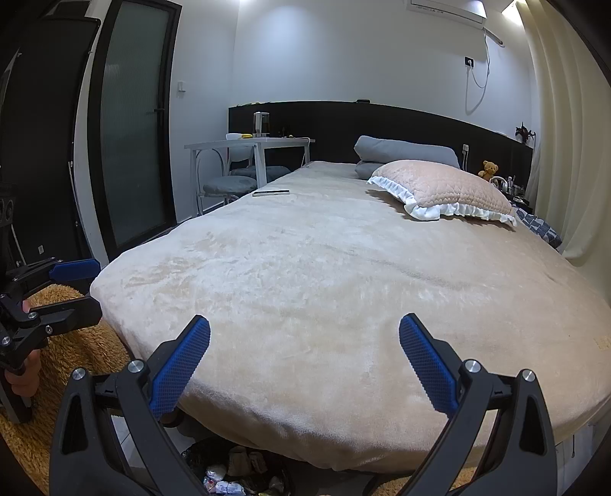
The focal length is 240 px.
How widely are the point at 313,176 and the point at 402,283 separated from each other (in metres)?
1.058

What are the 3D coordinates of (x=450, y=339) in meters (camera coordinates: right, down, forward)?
(0.209, 0.121, 0.268)

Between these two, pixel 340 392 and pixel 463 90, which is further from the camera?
pixel 463 90

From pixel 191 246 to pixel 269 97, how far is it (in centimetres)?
206.0

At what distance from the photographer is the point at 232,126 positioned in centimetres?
209.0

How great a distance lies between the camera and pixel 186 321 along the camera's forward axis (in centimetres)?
29.9

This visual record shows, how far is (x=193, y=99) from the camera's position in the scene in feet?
5.008

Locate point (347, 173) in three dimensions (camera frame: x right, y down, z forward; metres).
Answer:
(0.310, -0.551, 1.537)

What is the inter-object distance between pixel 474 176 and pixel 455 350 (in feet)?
2.993

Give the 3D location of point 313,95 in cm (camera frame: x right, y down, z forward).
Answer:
(10.3, -144.1, 178.3)

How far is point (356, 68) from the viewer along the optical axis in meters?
1.555

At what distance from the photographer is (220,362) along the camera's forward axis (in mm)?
250

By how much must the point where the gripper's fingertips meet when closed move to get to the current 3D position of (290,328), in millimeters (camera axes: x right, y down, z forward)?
(-17, 64, 176)

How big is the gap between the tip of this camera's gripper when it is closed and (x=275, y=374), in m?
0.158

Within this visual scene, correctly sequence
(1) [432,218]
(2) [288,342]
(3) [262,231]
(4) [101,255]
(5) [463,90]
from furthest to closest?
(5) [463,90] → (4) [101,255] → (1) [432,218] → (3) [262,231] → (2) [288,342]

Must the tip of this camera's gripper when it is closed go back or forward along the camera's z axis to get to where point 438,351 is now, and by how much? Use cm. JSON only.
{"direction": "back", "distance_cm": 5.2}

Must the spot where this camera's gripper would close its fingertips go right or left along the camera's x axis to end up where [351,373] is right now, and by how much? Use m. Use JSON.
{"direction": "right", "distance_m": 0.056}

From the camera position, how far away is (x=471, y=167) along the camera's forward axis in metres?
1.564

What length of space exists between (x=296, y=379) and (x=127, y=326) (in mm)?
263

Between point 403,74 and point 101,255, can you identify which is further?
point 403,74

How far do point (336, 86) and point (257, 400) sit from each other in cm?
224.0

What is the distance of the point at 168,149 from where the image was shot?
1470mm

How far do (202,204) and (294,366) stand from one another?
1547 millimetres

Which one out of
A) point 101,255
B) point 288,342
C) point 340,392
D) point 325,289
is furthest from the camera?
point 101,255

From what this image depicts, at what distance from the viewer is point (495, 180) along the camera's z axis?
4.713 ft

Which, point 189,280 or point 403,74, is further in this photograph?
point 403,74

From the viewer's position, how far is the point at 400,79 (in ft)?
4.859
